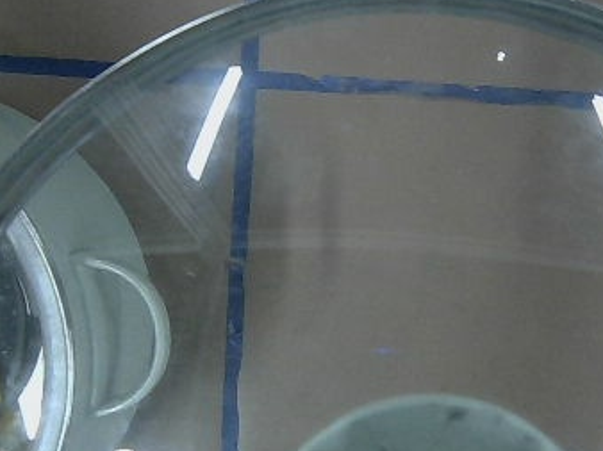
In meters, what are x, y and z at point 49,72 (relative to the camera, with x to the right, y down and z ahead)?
(-0.143, -0.087, 0.486)

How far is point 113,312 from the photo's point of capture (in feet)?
1.25

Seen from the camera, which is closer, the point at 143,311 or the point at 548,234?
the point at 143,311

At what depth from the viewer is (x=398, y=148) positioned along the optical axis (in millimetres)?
449

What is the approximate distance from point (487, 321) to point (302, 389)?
11.5 cm

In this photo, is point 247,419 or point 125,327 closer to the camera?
point 125,327

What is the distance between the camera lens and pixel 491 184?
447mm

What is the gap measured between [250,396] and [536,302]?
0.574 ft

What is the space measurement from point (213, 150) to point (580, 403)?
0.836ft

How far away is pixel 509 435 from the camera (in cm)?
15.3

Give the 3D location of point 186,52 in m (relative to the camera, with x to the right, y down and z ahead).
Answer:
(-0.025, -0.038, 0.185)

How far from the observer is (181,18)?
1.562 feet

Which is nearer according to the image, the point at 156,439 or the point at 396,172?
the point at 396,172

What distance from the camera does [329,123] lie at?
0.45 metres

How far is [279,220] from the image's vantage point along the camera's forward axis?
0.47 m

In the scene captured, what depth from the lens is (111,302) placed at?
1.244ft

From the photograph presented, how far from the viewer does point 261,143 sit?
1.498 feet

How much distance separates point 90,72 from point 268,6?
0.32 metres

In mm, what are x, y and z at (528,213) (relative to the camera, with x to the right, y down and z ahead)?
(125, -7, 449)

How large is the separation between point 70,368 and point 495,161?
0.783 feet

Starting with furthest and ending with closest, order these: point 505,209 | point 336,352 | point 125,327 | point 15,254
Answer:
point 336,352
point 505,209
point 125,327
point 15,254

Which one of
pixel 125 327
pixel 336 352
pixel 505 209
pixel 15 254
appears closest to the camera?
pixel 15 254

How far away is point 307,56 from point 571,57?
0.14 meters
